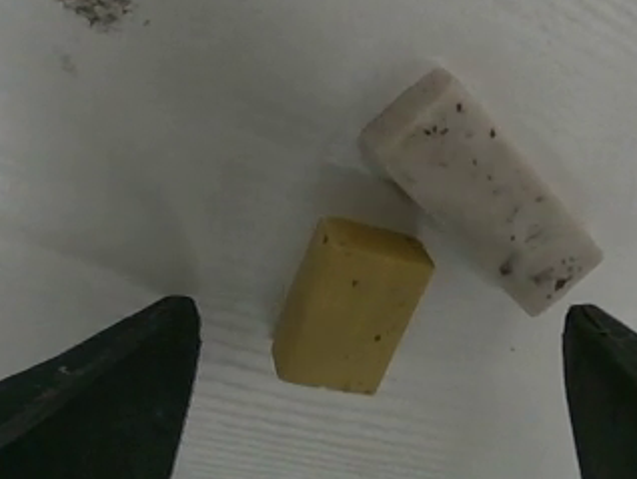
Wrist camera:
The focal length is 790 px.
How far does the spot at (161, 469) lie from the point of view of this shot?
13.6 centimetres
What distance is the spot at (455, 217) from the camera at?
14.9 centimetres
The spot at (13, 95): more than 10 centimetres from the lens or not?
yes
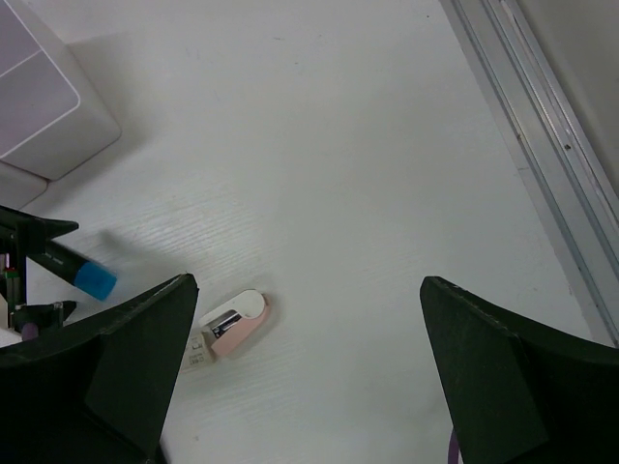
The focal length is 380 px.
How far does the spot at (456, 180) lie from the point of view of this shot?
37.0 centimetres
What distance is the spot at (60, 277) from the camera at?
36.7 centimetres
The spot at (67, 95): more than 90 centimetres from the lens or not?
no
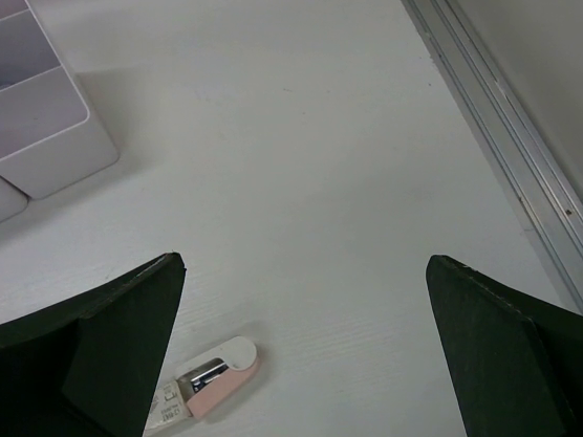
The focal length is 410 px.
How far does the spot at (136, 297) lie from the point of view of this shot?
11.3 centimetres
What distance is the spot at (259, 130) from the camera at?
43.4 centimetres
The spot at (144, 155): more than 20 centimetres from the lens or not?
yes
